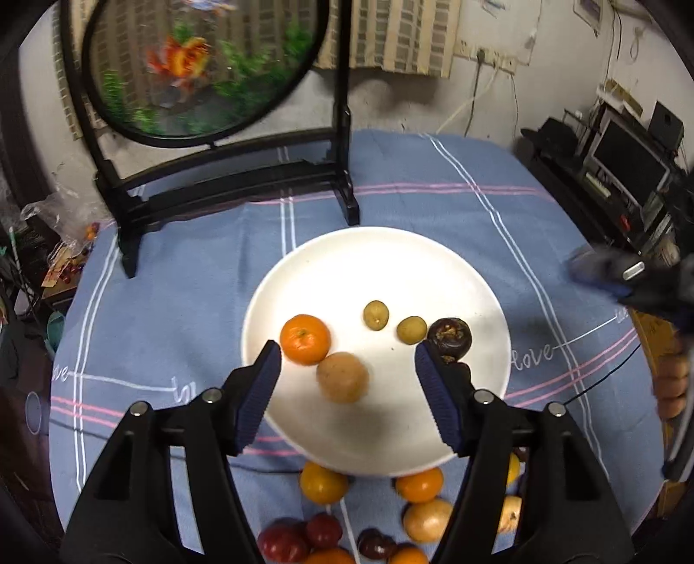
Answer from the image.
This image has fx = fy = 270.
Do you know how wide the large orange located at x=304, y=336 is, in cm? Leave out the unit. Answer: 4.3
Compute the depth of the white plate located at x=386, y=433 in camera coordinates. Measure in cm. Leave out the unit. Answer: 19.9
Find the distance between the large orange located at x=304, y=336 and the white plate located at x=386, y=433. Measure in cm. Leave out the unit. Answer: 11.2
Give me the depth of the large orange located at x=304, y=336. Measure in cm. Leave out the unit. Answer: 21.4
